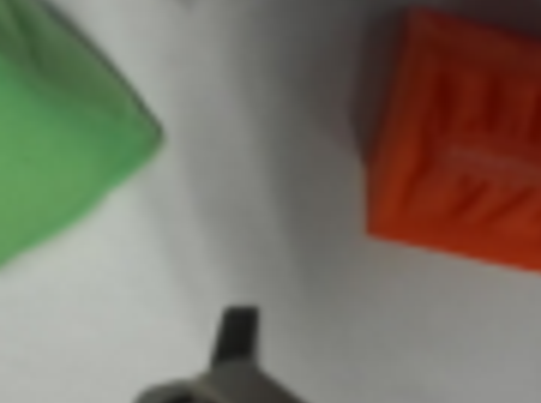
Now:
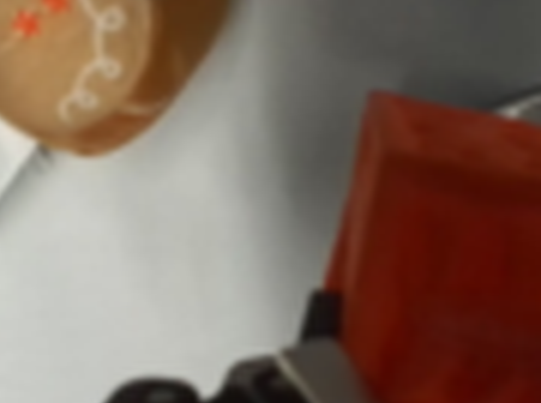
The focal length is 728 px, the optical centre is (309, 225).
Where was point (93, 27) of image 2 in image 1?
out of view
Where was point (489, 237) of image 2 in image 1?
moved
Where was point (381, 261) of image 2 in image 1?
moved
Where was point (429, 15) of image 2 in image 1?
out of view
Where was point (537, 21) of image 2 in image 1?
out of view
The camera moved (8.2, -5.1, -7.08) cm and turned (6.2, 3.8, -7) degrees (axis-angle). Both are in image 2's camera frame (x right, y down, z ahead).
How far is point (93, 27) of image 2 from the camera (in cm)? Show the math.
In image 1: out of view, so can't triangulate
Depth by eye ≈ 19.7 cm
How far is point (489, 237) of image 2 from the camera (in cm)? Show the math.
In image 1: it moved, so can't triangulate
Depth by eye ≈ 11.8 cm
